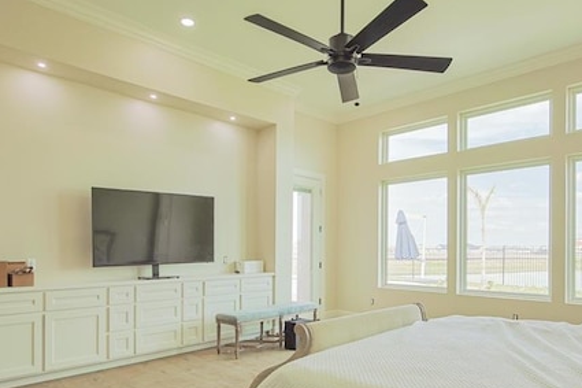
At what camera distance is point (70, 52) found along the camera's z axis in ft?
13.9

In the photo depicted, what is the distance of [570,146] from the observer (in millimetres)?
4590

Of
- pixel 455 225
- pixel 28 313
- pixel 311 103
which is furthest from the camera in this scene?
pixel 311 103

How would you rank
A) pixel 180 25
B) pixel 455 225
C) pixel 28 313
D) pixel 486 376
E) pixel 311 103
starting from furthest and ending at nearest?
pixel 311 103
pixel 455 225
pixel 180 25
pixel 28 313
pixel 486 376

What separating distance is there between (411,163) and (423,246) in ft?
4.12

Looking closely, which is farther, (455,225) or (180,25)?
(455,225)

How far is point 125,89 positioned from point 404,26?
3.07 metres

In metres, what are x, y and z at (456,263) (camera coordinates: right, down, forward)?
(2.29, 0.96, 5.50)

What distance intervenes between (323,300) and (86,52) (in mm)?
4763

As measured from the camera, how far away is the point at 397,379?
1.60 m

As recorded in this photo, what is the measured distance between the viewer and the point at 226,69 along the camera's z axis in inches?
213

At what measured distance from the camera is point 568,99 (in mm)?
4683

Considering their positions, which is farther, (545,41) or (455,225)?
(455,225)

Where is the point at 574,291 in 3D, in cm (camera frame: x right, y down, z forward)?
(327, 112, 447)

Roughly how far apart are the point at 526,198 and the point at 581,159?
0.75 m

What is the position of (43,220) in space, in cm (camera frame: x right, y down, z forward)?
(-240, 27, 431)

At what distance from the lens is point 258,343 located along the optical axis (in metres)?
5.10

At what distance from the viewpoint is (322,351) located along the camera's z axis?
81.3 inches

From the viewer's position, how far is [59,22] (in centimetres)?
420

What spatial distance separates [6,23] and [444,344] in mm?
4344

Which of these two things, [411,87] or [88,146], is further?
[411,87]

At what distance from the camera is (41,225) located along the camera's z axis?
4290mm

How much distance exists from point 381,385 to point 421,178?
499 cm
